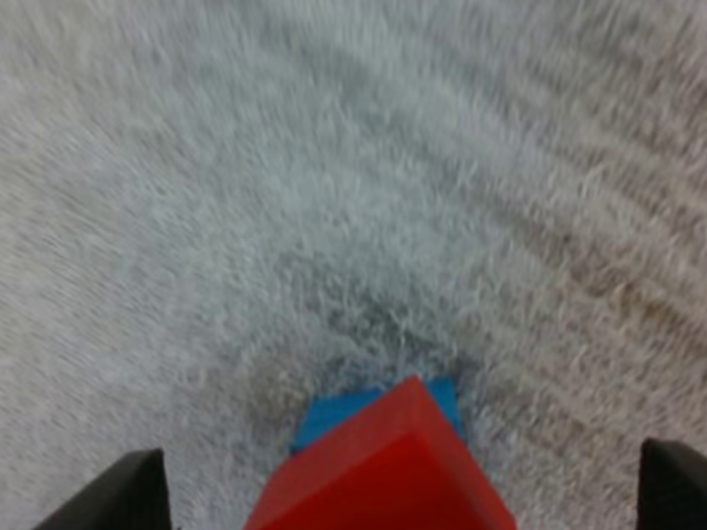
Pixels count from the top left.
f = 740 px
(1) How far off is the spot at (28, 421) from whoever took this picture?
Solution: It's 20.7 centimeters away.
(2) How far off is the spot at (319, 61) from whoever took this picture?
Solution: It's 18.7 centimeters away.
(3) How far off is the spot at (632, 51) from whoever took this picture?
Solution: It's 18.2 centimeters away.
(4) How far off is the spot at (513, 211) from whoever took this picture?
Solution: It's 19.1 centimeters away.
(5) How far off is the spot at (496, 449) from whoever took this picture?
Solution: It's 20.0 centimeters away.
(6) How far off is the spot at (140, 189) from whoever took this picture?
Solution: It's 19.5 centimeters away.
